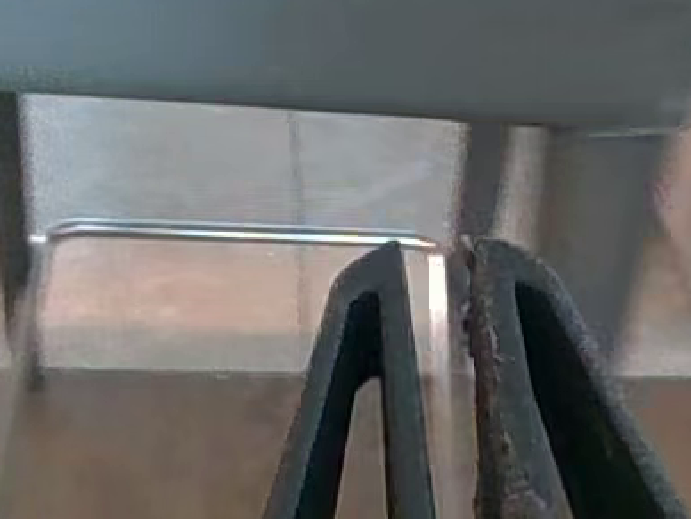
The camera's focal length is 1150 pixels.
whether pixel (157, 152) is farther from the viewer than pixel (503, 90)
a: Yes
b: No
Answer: a
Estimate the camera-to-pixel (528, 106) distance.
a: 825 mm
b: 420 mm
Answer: b
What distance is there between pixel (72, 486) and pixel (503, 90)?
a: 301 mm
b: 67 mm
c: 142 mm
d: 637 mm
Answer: d
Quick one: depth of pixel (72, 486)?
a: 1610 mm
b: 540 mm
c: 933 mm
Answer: c
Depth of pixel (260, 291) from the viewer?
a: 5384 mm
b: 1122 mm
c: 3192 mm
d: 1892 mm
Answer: b
